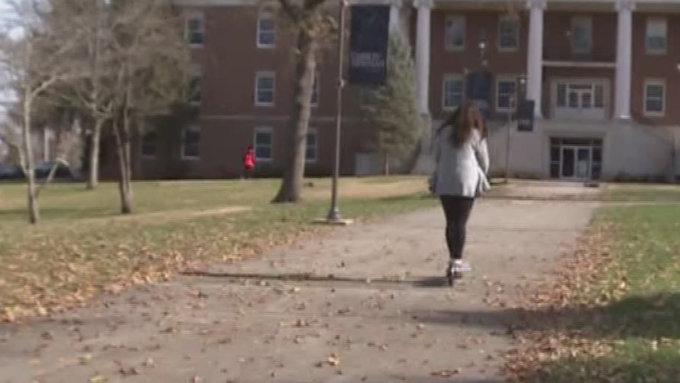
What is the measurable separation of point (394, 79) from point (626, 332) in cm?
5110

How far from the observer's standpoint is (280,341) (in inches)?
423

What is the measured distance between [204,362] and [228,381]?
711 millimetres

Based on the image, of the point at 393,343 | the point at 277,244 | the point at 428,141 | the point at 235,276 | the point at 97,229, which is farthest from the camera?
the point at 428,141

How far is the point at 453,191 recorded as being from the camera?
13.8 m

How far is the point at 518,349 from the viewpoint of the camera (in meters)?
10.7

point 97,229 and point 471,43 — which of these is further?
point 471,43

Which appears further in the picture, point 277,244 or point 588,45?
point 588,45

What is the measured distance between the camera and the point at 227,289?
13.8 meters

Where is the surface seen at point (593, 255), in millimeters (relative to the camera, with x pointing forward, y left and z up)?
(18942, -3676, -933)

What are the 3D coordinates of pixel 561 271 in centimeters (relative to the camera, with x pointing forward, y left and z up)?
(1651, -280, -101)

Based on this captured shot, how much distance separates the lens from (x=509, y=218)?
26.0m

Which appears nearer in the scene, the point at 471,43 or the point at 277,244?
the point at 277,244

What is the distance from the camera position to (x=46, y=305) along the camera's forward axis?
12.6m

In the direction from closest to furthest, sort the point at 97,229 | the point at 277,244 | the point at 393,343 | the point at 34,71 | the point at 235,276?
the point at 393,343
the point at 235,276
the point at 277,244
the point at 97,229
the point at 34,71

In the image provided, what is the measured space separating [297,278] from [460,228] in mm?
1967

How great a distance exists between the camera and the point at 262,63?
74417mm

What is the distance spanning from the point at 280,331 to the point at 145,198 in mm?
41479

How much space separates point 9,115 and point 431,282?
47.2m

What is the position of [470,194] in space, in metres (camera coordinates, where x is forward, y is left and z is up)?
(13.77, -1.37, -0.04)

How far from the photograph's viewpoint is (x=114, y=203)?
53.2 m

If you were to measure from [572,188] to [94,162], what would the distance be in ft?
97.5

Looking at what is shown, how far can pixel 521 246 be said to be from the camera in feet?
64.7
